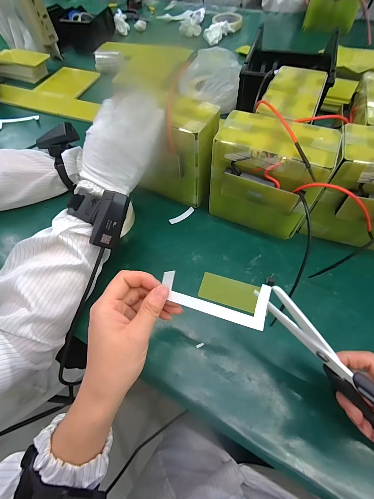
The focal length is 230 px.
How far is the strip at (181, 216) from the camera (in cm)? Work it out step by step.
Endpoints: (170, 223), (194, 209)
Physical size ≈ 5.0 cm
Apparent size = √((194 − 170)² + (223 − 209)²) = 28 px
Depth = focal length × physical size / apparent size = 230 × 5.0 / 28 = 41.1 cm
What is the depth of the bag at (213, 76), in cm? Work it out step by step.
Endpoints: (181, 73), (236, 101)
Physical size ≈ 14.6 cm
Apparent size = √((236 − 181)² + (101 − 73)²) = 62 px
Depth = focal length × physical size / apparent size = 230 × 14.6 / 62 = 54.2 cm
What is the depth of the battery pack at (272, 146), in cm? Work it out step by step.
Endpoints: (212, 141), (336, 167)
Physical size ≈ 18.2 cm
Apparent size = √((336 − 212)² + (167 − 141)²) = 127 px
Depth = focal length × physical size / apparent size = 230 × 18.2 / 127 = 33.0 cm
